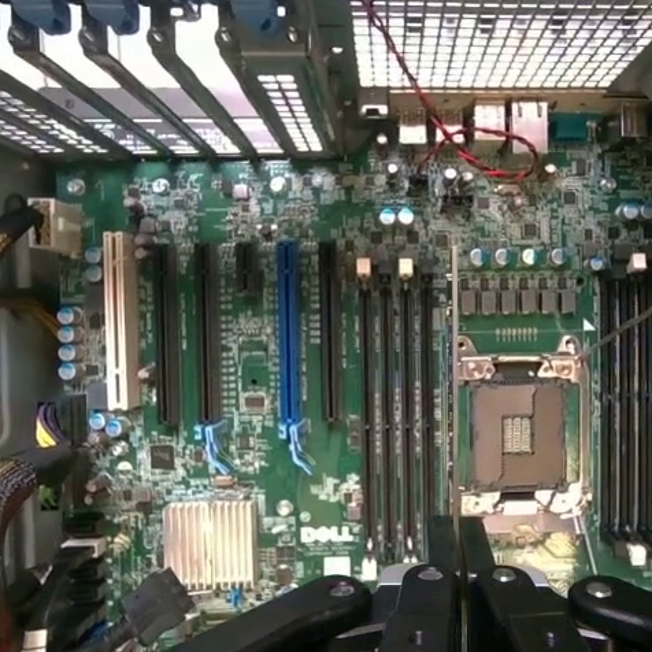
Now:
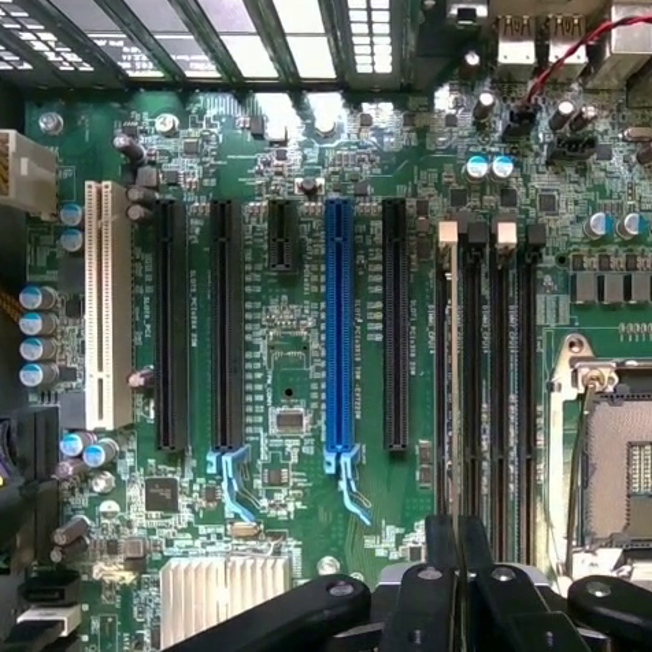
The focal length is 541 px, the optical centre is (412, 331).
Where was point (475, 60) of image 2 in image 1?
[384, 140]
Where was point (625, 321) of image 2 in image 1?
[500, 326]
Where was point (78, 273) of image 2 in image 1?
[99, 297]
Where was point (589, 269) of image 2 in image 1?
[472, 289]
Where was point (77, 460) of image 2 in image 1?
[101, 432]
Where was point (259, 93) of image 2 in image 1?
[228, 162]
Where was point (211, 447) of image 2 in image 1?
[197, 421]
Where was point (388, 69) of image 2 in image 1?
[319, 148]
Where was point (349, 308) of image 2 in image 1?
[296, 320]
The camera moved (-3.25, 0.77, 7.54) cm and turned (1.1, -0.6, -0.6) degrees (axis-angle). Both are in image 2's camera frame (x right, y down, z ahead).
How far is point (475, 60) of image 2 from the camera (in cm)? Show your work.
Same point in image 1: (384, 140)
Lens distortion: small
With the camera's turn undone = (384, 140) rotated by (-1.1, 0.6, 0.6) degrees = (392, 151)
Shift in y = 151 - 60 = 91 px
Pixels from centre = 151 - 331 = -180 px
Depth = (focal length · move down - pixels from centre · move ahead) / shift = (541 · 0.77 - (-180) · 7.54) / 91 = (416.57 - (-1357.2)) / 91 = 1773.77 / 91 = 19.5 cm
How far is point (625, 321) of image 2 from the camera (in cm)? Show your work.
Same point in image 1: (500, 326)
Lens distortion: small
With the camera's turn undone = (500, 326) rotated by (-1.1, 0.6, 0.6) degrees = (506, 337)
Shift in x = 506 - 625 = -119 px
Pixels from centre = 506 - 412 = 94 px
Depth = (focal length · move right - pixels from centre · move ahead) / shift = (541 · (-3.25) - 94 · 7.54) / (-119) = (-1758.25 - 708.76) / (-119) = -2467.01 / (-119) = 20.7 cm
